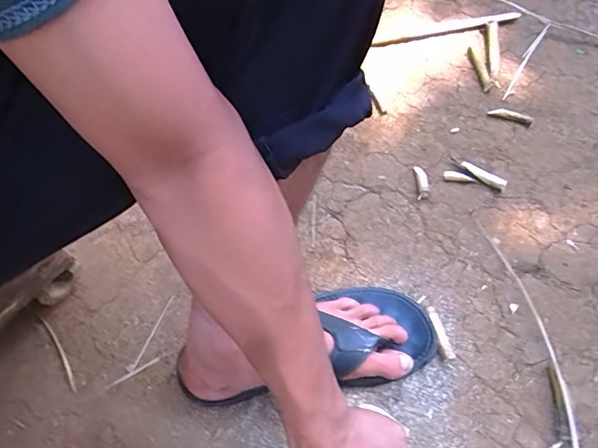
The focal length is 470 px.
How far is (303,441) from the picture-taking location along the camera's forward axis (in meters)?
0.35

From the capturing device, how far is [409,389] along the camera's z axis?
0.50 m

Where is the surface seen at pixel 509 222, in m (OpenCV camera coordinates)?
(0.279, -0.002, 0.601)

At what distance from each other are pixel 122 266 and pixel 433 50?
59.7 cm

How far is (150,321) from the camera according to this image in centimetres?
57.0

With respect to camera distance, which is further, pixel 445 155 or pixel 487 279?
pixel 445 155

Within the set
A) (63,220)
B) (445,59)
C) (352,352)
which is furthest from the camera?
(445,59)

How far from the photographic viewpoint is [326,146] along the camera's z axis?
32.8 cm

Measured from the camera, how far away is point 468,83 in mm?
740

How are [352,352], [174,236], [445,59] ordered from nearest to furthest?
[174,236] → [352,352] → [445,59]

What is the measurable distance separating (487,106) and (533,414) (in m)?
0.45

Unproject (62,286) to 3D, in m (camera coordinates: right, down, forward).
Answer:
(-0.284, 0.076, 0.580)

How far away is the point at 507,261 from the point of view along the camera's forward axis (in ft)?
1.88

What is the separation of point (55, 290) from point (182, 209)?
0.38m

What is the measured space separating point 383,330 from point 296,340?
209 mm

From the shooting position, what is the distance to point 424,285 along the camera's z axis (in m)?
0.56

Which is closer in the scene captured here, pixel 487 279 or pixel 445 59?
pixel 487 279

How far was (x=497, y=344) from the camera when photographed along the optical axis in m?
0.52

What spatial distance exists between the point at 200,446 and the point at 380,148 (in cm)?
45.3

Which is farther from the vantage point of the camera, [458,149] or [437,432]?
[458,149]

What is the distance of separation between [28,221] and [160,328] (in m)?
0.25

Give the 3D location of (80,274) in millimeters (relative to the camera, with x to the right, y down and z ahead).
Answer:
(-269, 63, 593)

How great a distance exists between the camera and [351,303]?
526 mm
